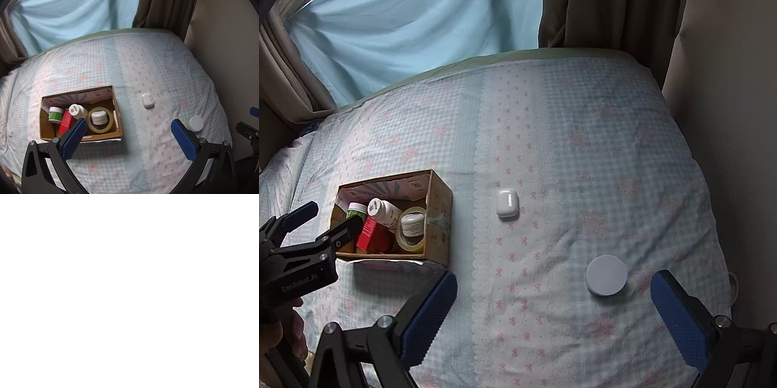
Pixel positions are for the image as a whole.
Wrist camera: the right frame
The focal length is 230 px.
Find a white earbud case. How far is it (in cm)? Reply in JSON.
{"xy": [508, 203], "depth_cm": 44.1}
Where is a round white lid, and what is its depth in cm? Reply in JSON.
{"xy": [606, 275], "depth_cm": 35.8}
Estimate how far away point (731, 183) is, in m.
0.50
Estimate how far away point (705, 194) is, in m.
0.44
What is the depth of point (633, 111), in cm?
53.4
